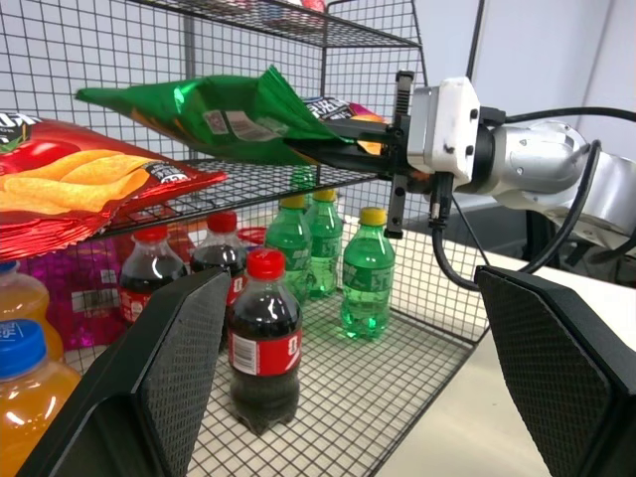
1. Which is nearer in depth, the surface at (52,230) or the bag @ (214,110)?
Should be the surface at (52,230).
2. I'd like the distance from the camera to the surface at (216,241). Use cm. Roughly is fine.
38 centimetres from the camera.
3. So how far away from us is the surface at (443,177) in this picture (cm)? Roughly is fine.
24 centimetres from the camera.
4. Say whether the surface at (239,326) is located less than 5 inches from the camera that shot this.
No
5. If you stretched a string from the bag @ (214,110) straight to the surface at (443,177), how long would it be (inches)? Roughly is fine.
About 6 inches.
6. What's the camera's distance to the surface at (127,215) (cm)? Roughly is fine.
Somewhere near 19 centimetres.
